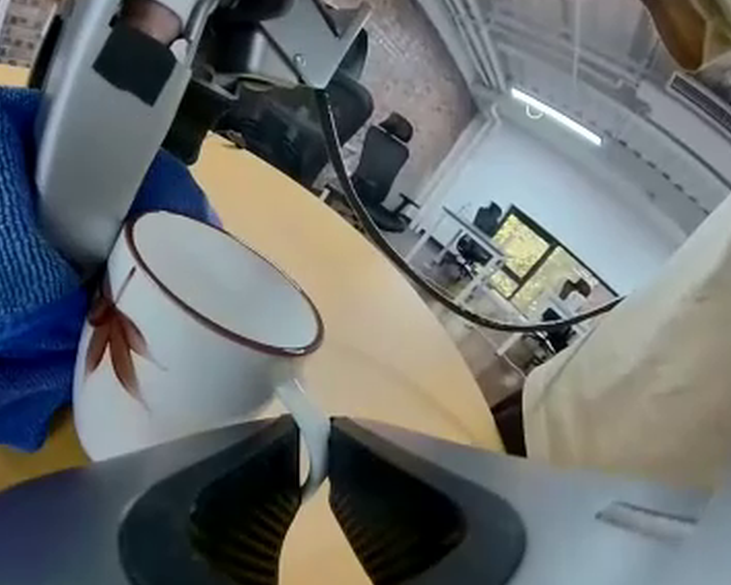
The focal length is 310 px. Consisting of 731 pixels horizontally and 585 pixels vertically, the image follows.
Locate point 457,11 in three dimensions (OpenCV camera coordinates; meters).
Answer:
(1.123, -2.990, 2.633)

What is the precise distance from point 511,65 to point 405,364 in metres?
4.556

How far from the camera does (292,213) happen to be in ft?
1.519

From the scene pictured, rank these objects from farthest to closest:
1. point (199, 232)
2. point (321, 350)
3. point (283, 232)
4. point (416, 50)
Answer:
point (416, 50)
point (283, 232)
point (321, 350)
point (199, 232)

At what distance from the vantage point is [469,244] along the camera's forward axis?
4062 millimetres

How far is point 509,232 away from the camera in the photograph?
4300 millimetres

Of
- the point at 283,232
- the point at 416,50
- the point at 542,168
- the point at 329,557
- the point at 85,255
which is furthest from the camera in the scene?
the point at 542,168

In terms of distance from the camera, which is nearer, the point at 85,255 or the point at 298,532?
the point at 85,255

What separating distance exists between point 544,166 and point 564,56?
65.85 inches

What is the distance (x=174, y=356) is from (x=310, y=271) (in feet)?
0.943

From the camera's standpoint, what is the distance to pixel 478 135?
4.275 m

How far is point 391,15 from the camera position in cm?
235.4

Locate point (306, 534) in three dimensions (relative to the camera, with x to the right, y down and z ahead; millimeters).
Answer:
(-27, 131, 145)

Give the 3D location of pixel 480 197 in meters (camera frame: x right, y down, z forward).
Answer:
(1.693, -1.354, 4.382)

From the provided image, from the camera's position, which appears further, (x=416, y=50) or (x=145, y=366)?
(x=416, y=50)

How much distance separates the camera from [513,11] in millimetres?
2356

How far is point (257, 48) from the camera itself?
0.089m

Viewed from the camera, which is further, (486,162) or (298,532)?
(486,162)

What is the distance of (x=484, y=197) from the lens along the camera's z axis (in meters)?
4.363

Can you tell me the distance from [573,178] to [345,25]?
5032mm

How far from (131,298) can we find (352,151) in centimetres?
296.9

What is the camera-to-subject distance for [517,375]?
318.3cm

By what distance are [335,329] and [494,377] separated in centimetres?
291.1
